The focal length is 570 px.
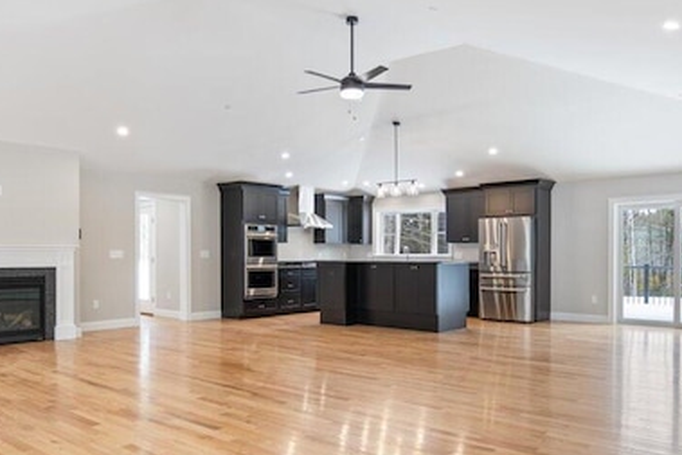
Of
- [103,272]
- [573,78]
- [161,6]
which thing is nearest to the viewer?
[161,6]

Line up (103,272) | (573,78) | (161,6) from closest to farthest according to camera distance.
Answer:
(161,6) → (573,78) → (103,272)

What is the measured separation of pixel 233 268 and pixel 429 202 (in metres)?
4.08

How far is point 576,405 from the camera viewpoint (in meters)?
4.15

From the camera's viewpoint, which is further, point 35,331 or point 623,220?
point 623,220

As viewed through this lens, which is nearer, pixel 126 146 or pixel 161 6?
pixel 161 6

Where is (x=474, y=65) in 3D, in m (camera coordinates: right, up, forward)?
(1.52, 1.84, 6.75)

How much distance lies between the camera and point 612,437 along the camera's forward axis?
340 cm

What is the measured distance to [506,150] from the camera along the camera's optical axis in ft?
29.5

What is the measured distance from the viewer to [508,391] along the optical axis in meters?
4.58

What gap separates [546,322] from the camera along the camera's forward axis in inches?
367

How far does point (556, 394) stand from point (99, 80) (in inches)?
213

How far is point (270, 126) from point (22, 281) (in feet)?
12.5

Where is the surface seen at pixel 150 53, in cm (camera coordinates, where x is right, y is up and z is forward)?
(-190, 173, 583)

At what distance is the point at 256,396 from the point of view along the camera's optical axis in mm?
4377

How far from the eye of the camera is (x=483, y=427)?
11.8 ft

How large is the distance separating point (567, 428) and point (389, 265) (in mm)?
4954

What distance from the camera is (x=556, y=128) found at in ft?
26.4

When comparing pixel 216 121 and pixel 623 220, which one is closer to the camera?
pixel 216 121

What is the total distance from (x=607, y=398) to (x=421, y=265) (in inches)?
153

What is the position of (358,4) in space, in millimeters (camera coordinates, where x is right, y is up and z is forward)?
(144, 1803, 4811)

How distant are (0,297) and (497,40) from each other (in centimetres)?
632

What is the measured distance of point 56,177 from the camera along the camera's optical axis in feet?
24.6
